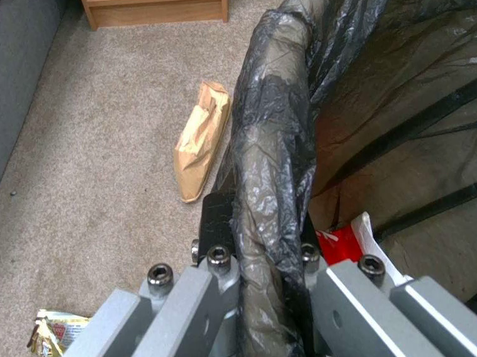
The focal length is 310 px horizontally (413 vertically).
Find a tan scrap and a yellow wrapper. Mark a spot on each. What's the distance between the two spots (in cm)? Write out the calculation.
Tan scrap: at (202, 139), depth: about 54.9 cm
Yellow wrapper: at (57, 333), depth: about 44.9 cm
Offset in the image plane: about 30.3 cm
Depth offset = 54.9 - 44.9 = 10.0 cm
Distance = sqrt(offset in the image plane^2 + depth offset^2) = sqrt(30.3^2 + 10.0^2) = 31.9 cm
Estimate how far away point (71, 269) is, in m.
0.52
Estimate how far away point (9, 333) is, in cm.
47.3
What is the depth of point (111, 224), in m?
0.55
